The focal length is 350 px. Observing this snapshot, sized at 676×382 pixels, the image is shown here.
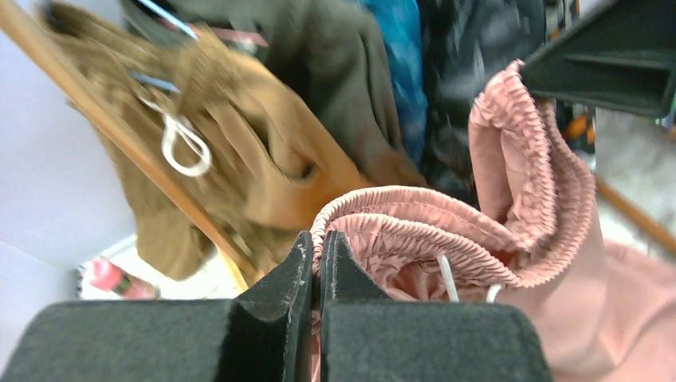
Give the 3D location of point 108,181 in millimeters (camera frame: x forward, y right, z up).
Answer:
(656, -447, 25)

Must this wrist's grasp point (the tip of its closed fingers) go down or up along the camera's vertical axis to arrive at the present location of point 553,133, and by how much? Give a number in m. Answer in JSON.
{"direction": "up", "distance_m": 0.058}

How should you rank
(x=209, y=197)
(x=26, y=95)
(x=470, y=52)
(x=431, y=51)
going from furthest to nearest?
(x=26, y=95), (x=209, y=197), (x=431, y=51), (x=470, y=52)

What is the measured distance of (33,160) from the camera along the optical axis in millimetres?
573

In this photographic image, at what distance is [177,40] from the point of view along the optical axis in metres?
0.422

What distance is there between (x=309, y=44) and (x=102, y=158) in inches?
20.67

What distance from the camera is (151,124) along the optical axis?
424mm

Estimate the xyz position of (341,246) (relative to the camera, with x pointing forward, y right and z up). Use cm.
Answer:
(12.0, 0.0, -1.8)

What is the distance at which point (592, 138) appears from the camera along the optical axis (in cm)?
45.3

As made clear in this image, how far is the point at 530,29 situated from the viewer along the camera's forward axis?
327 millimetres

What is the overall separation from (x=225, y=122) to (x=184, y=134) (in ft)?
0.212

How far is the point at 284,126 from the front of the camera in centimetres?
30.6

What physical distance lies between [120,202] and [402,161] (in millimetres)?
601

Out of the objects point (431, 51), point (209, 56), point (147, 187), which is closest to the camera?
point (209, 56)

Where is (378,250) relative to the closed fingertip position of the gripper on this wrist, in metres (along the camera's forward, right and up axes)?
(0.015, 0.025, -0.008)

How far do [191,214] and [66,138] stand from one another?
1.016ft

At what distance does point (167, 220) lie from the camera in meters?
0.719

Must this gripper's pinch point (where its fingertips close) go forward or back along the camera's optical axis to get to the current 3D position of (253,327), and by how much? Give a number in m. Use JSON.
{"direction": "back", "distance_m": 0.109}

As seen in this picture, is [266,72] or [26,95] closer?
[266,72]

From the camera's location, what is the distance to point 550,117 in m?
0.210

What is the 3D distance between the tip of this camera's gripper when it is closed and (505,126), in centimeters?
14.8

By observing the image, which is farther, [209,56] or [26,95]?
[26,95]

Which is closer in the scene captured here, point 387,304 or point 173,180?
point 387,304

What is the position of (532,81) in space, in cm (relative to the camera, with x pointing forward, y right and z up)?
(20.5, 11.5, 6.8)

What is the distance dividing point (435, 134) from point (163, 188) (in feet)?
1.152

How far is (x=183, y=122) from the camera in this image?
1.193ft

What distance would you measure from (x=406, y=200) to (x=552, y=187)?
10.3 cm
